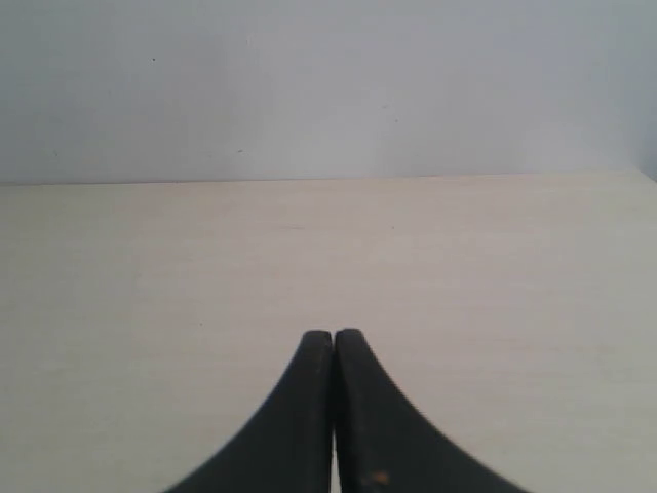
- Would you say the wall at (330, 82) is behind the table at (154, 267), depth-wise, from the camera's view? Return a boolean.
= true
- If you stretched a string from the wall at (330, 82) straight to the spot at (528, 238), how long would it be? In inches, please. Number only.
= 11.6
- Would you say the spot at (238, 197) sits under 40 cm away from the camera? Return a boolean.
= false
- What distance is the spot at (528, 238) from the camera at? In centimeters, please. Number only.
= 54.6
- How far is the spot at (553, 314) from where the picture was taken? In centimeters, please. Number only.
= 43.7
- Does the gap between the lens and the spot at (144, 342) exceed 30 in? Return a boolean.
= false
